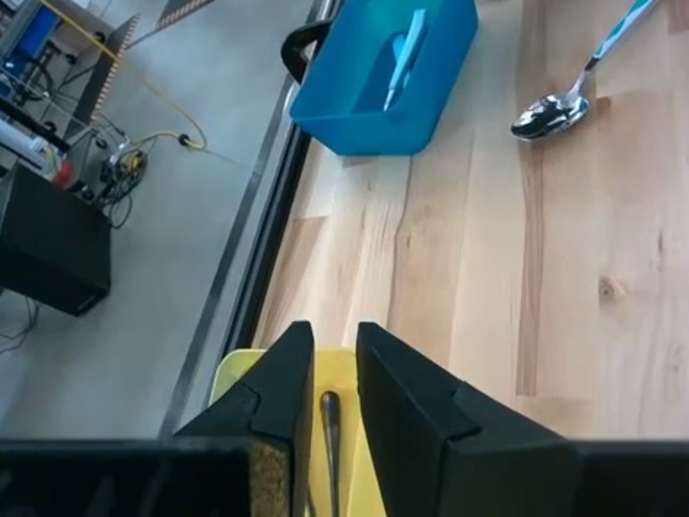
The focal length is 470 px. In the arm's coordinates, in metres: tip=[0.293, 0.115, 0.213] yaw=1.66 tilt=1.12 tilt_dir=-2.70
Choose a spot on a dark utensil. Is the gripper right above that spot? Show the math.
Dark utensil: pixel (330, 444)
Spot straight below the gripper: (552, 498)
Offset right in the image: about -0.132 m
Offset up in the image: about 0.050 m
Image right, in the arm's axes = (cos(yaw), sin(yaw)) = (cos(1.66), sin(1.66)) = (-0.089, 0.996)
Image up, in the arm's axes = (-sin(yaw), cos(yaw)) = (-0.996, -0.089)
Move = offset right * image right + offset up * image up = -0.132 * (-0.089, 0.996) + 0.050 * (-0.996, -0.089) = (-0.038, -0.136) m
Goal = tip + move = (0.293, 0.115) + (-0.038, -0.136) = (0.255, -0.021) m
Length of the move = sqrt((-0.038)^2 + (-0.136)^2) = 0.141 m
Lined up (within 0.02 m)? 0.141 >= 0.02, so no
